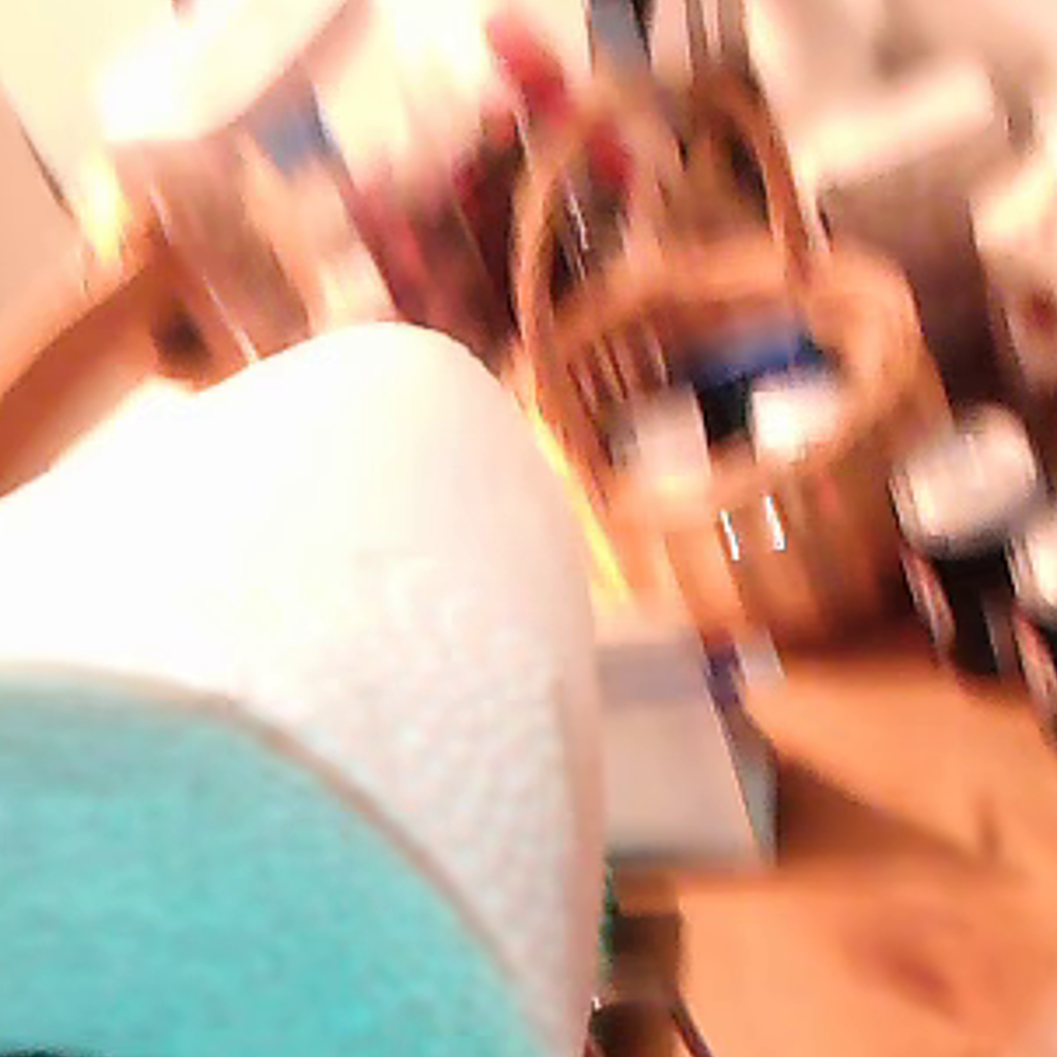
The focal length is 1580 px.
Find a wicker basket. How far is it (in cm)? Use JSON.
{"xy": [785, 554], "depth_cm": 74.2}
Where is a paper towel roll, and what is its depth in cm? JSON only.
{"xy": [180, 775], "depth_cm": 9.3}
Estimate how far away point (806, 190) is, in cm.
79.9
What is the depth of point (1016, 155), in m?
0.78
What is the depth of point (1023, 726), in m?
0.72
